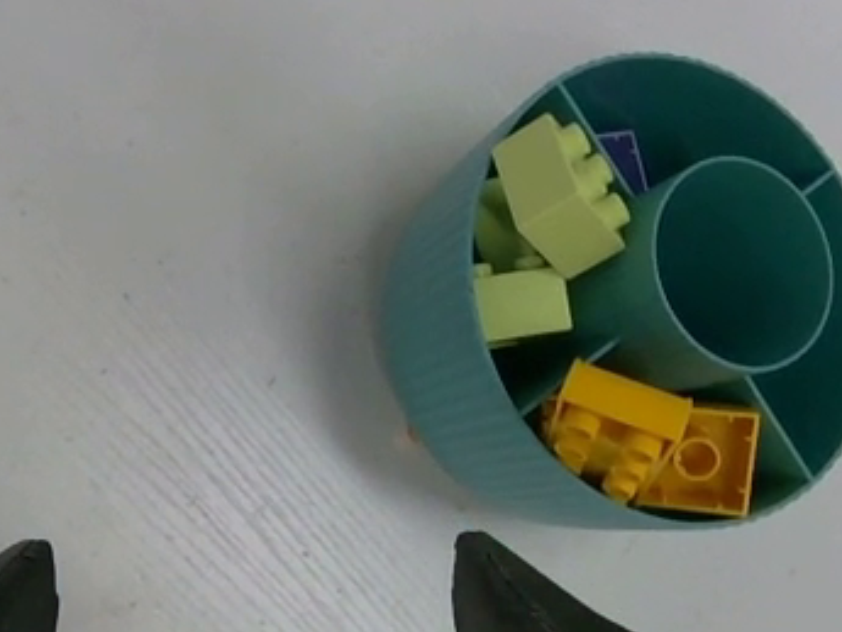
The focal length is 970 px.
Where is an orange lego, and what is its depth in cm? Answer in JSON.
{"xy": [708, 474], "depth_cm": 28.9}
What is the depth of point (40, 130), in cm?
33.8
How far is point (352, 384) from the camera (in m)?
0.360
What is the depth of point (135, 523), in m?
0.333
